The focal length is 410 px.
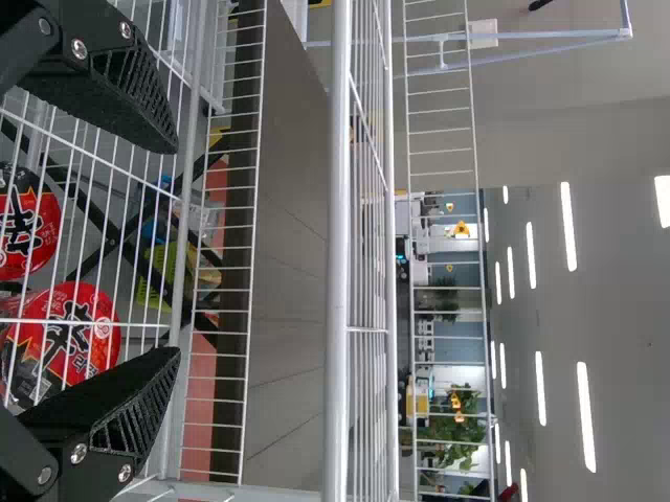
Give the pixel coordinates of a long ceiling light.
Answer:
(585, 418)

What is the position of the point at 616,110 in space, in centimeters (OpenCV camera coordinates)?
(97.5, -49.0, 144.1)

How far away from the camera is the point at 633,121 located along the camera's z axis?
1.503 m

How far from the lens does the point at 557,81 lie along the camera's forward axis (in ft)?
4.799

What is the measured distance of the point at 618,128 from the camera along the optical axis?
5.075 ft

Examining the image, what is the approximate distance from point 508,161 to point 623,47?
1.925ft

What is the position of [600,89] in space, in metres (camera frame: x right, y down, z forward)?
(0.906, -0.556, 1.420)

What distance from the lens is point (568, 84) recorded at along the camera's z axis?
1450 mm

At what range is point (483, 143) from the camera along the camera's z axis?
170.7 centimetres

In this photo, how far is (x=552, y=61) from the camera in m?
1.484

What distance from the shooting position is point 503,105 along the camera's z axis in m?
1.495

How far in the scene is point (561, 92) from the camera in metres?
1.450
